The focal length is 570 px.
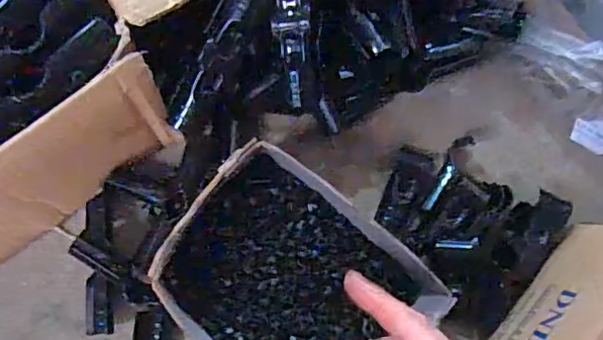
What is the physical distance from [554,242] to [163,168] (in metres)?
0.363

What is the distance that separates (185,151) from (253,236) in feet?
0.304

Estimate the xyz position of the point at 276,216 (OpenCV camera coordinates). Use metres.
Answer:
(-0.022, 0.040, 0.483)

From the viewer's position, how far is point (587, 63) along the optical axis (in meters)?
0.489

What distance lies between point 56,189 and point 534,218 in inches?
16.73

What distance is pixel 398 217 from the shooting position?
53.0cm

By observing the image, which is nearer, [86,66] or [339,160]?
[86,66]

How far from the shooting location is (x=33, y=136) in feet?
1.297

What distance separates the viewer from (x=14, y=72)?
37.7cm

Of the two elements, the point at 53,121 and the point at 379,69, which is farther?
the point at 379,69

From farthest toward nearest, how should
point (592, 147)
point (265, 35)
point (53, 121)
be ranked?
point (592, 147)
point (265, 35)
point (53, 121)

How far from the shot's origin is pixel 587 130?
1.920 feet

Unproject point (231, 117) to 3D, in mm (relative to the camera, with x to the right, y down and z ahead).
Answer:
(-59, -44, 485)

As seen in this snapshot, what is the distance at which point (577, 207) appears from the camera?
0.576m

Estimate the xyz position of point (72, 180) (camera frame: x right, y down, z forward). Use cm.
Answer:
(-18.6, 0.9, 45.9)

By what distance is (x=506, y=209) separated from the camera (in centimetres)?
53.3

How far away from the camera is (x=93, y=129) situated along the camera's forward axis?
426 millimetres

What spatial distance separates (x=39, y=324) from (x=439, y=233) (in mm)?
369

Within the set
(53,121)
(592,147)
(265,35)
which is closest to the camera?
(53,121)

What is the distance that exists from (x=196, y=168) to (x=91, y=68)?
128mm

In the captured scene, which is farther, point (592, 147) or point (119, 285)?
point (592, 147)

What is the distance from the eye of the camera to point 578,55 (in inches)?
19.34

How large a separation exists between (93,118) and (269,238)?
0.559 ft
